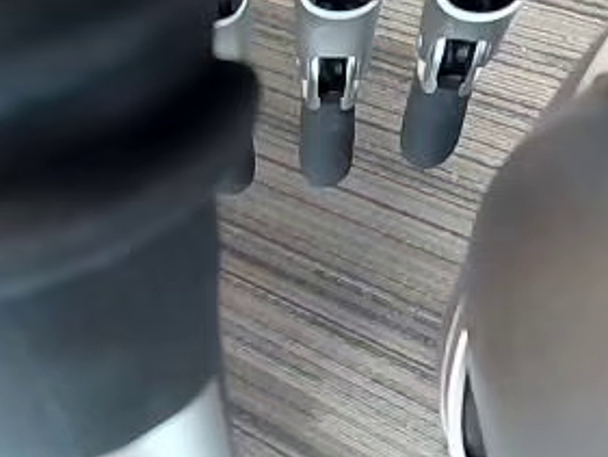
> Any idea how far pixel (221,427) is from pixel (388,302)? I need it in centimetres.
~53.9 centimetres
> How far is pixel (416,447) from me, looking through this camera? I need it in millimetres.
~572 millimetres
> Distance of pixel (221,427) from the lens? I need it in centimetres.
~6.6 centimetres
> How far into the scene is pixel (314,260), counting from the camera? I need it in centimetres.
~62.4 centimetres
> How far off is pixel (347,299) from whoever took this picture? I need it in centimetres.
~60.8 centimetres
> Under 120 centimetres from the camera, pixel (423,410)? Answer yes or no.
yes
